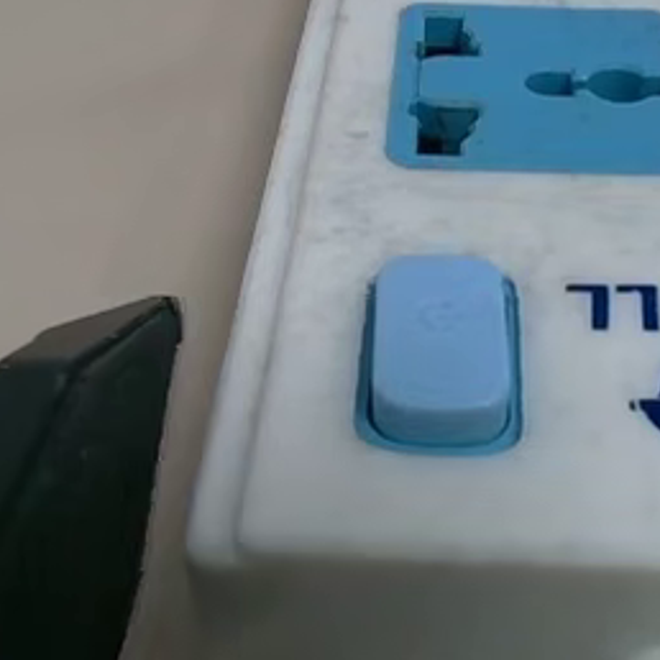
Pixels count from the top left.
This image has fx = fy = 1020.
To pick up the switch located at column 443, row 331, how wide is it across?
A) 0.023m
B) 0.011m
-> B
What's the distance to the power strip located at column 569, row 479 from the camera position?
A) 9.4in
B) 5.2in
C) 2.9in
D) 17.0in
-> C
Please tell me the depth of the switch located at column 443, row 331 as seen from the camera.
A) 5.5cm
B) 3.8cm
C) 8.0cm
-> C
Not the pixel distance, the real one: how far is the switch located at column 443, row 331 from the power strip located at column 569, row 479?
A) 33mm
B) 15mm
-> B
